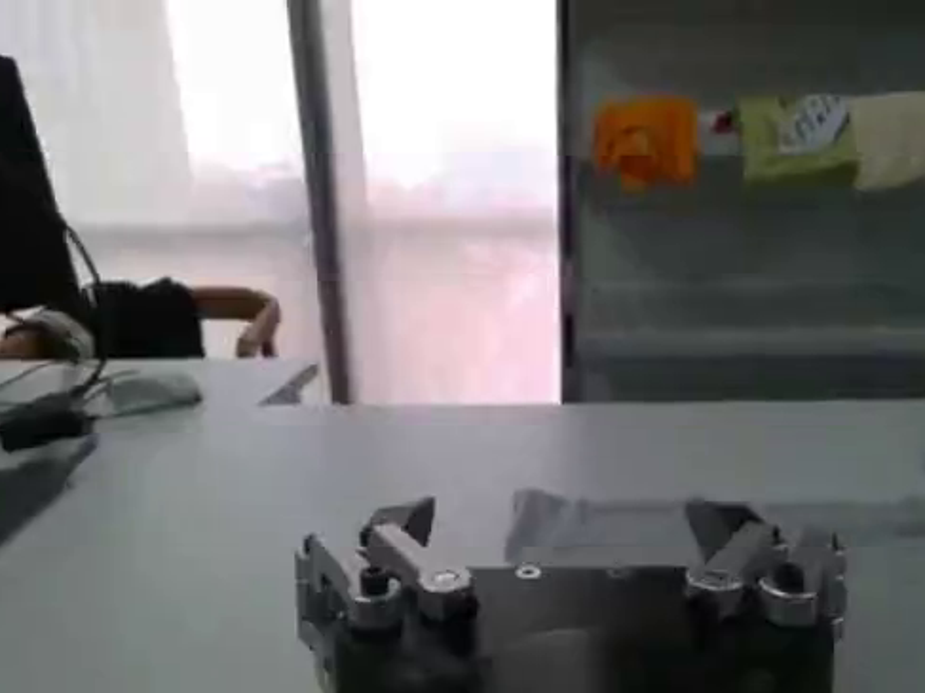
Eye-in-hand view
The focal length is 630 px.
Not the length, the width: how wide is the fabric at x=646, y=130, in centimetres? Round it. 18 centimetres
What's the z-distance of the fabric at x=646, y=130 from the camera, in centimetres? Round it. It's about 109 centimetres away.
